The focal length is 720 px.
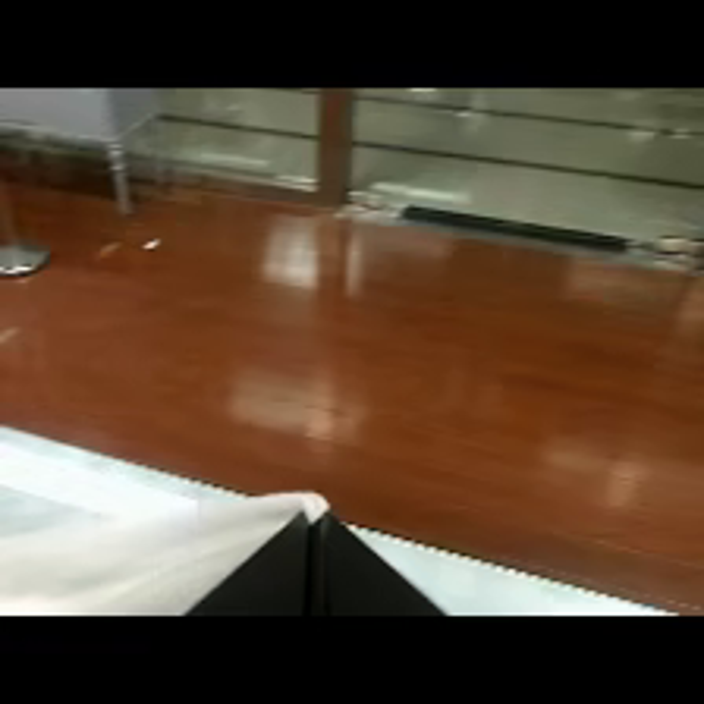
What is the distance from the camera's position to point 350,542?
169 millimetres

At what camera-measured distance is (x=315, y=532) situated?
0.18m

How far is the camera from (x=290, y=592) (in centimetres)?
14.2

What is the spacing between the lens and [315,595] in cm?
17.4

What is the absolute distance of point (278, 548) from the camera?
16.5 cm
